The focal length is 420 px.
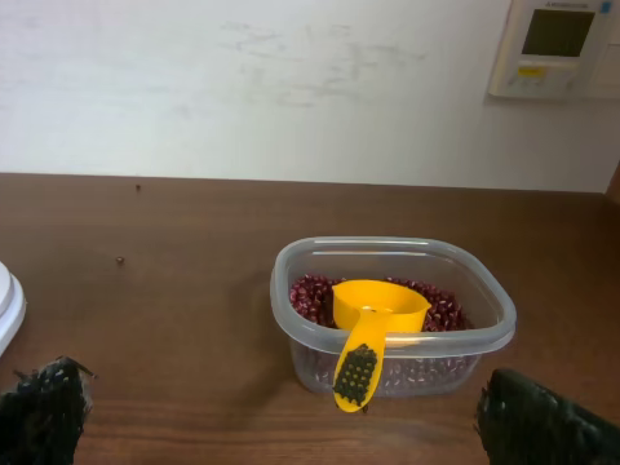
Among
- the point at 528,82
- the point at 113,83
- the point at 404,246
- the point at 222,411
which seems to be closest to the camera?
the point at 222,411

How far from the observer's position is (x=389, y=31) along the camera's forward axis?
53.9cm

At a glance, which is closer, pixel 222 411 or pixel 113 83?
pixel 222 411

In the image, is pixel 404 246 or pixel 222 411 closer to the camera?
pixel 222 411

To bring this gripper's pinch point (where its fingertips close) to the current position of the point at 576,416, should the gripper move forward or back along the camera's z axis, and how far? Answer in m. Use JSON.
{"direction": "back", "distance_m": 0.024}

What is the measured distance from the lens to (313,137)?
1.968ft

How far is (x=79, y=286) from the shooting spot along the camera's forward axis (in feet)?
1.234

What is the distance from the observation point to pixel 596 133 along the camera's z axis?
64.6 centimetres

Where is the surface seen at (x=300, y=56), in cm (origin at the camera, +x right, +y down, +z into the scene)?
(-1.3, -22.9, 54.2)

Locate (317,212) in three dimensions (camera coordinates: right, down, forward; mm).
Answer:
(9, -26, 548)

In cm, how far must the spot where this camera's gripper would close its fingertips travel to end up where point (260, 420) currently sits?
20.5

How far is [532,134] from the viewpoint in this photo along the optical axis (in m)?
0.635

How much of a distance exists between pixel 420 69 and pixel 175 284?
0.423 metres

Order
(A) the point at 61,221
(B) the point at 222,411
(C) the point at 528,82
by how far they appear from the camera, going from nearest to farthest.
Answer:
1. (B) the point at 222,411
2. (A) the point at 61,221
3. (C) the point at 528,82

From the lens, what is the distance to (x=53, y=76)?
519 millimetres

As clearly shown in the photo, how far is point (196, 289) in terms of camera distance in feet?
1.277

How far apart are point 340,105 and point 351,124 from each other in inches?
1.30

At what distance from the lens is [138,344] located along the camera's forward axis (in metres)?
0.323

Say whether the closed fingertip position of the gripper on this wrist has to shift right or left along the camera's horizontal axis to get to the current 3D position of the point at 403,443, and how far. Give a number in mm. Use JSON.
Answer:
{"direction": "right", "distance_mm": 66}

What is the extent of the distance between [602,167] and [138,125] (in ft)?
2.307

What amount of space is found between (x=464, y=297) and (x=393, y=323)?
0.092 m

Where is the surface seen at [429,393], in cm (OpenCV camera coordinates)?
(8.3, 11.2, 29.7)

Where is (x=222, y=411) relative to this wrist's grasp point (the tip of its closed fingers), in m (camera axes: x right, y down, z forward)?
(-0.053, 0.086, 0.185)

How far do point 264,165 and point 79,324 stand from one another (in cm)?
35.1

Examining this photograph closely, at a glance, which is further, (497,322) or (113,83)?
(113,83)

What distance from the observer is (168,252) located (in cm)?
43.9

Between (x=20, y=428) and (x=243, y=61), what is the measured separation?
1.751ft
